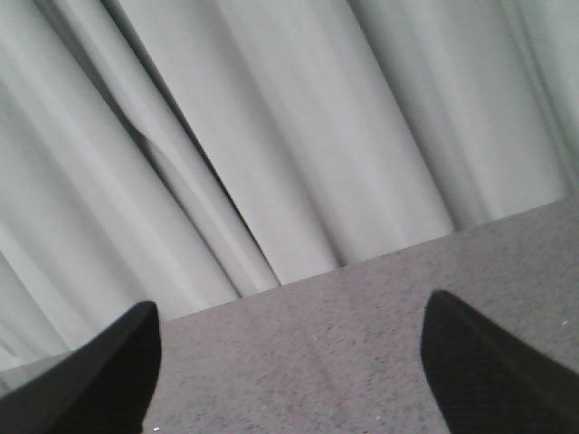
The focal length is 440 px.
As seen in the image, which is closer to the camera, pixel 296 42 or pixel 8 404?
pixel 8 404

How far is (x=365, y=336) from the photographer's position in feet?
1.595

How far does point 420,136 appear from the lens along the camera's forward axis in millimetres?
564

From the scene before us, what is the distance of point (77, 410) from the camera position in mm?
72

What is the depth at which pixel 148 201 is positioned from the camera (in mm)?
653

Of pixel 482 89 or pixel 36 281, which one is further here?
pixel 36 281

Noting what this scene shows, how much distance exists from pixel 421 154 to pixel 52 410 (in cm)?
55.0

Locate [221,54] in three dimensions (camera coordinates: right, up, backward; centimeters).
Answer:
(-9.1, 19.3, -56.2)

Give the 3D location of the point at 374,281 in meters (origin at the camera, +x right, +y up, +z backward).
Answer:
(0.104, -0.095, -0.570)

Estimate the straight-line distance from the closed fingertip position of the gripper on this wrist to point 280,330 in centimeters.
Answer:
47.5

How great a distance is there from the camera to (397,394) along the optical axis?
39.8cm

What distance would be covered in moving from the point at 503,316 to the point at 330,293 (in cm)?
22.9

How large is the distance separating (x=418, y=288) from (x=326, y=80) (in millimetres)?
273

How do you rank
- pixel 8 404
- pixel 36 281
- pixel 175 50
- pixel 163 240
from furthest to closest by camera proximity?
pixel 36 281 → pixel 163 240 → pixel 175 50 → pixel 8 404

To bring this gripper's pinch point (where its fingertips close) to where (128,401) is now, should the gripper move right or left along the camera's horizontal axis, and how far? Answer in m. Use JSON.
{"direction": "left", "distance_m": 0.035}

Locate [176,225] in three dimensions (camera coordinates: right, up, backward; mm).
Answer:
(-176, -27, -672)

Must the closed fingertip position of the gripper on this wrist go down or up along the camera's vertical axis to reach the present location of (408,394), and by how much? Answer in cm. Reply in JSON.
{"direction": "down", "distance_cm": 13.3}

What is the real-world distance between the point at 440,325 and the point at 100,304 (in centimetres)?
79.7

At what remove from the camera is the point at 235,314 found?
0.669 metres

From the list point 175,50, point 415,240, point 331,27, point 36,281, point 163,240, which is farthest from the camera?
point 36,281

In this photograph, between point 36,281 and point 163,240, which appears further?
point 36,281

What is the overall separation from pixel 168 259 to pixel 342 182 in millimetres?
298

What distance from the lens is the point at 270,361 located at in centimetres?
52.9

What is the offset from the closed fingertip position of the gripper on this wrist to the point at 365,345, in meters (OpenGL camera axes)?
(0.077, -0.115, -0.355)

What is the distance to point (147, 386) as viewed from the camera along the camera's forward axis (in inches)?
3.98

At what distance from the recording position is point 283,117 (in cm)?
59.7

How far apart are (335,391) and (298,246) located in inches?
9.66
